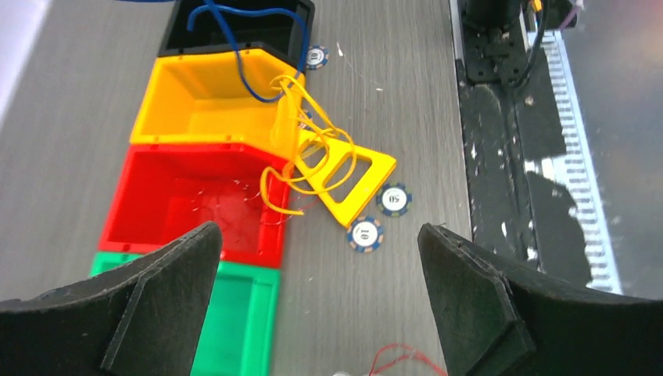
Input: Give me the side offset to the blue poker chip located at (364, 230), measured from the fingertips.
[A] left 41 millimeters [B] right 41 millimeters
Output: [B]
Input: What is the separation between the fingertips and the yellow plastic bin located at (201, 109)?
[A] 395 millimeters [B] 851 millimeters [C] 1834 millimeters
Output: [A]
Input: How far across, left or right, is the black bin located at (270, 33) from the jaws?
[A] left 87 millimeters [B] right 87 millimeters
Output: [A]
